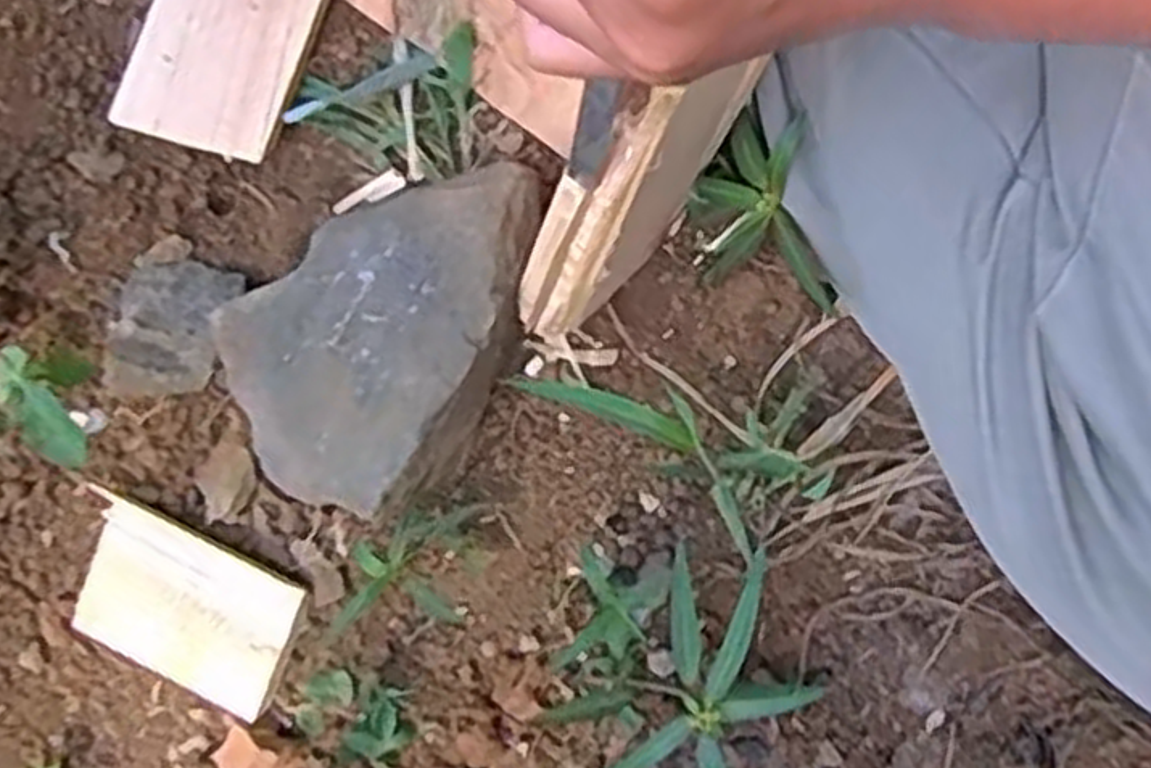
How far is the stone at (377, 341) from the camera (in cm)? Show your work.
Edge pixels: (379, 200), (379, 521)
True size ≈ 14.3 cm
Size in pixels = 521 − 200 = 321 px
Focal length ≈ 1120 px
Distance = focal length × true size ÷ size in pixels = 1120 × 14.3 ÷ 321 = 49.9 cm
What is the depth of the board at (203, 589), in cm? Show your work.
Edge pixels: (84, 486), (305, 601)
True size ≈ 11.7 cm
Size in pixels = √((305 − 84)² + (601 − 486)²) = 249 px
Distance = focal length × true size ÷ size in pixels = 1120 × 11.7 ÷ 249 = 52.6 cm
